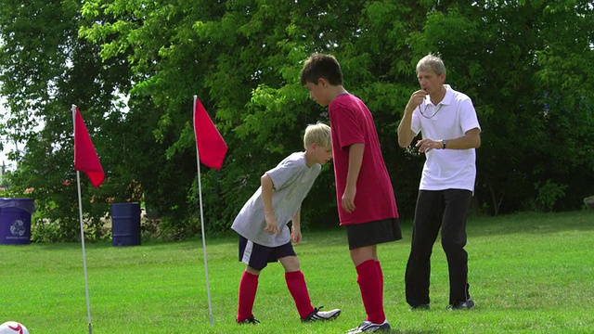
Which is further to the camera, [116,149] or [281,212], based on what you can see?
[116,149]

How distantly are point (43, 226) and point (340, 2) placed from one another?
42.8 feet

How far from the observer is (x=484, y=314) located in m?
13.6

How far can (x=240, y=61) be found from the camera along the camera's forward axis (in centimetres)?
4747

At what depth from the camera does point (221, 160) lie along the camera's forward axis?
1560cm

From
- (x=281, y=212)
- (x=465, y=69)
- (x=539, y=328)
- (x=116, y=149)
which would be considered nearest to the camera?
(x=539, y=328)

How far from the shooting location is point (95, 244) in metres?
50.6

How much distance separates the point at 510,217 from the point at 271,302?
87.6 ft

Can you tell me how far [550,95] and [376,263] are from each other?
35673 mm

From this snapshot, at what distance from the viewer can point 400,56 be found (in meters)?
43.8

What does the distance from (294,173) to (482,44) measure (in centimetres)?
3227

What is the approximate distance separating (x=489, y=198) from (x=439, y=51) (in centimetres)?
922

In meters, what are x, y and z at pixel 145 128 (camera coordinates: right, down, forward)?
(-4.59, -1.16, 54.87)

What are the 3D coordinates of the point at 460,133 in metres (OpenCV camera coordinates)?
(1.33, -0.28, 14.78)

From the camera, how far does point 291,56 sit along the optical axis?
4214 centimetres

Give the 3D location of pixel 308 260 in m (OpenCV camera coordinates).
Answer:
(0.19, 1.56, 30.39)

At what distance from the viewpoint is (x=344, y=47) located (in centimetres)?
4422

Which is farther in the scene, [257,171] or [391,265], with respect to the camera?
[257,171]

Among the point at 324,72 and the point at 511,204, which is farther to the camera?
the point at 511,204

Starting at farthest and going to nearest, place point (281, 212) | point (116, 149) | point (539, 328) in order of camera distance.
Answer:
point (116, 149)
point (281, 212)
point (539, 328)

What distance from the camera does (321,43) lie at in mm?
45058

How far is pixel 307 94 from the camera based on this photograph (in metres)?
42.2

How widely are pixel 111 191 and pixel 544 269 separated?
106ft
